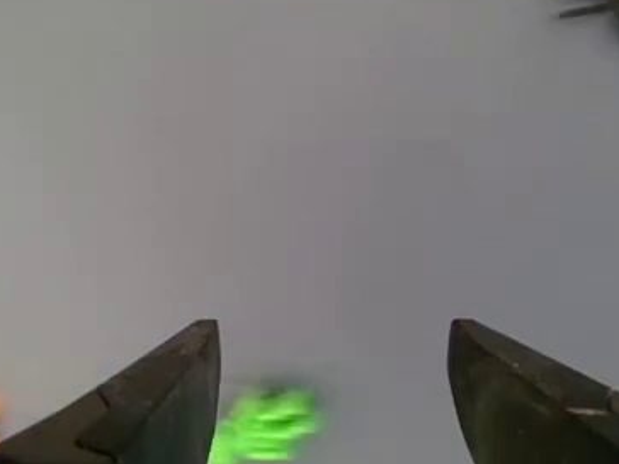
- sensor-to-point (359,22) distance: 13.8 centimetres
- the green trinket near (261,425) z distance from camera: 16.7 centimetres
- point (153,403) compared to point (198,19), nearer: point (153,403)
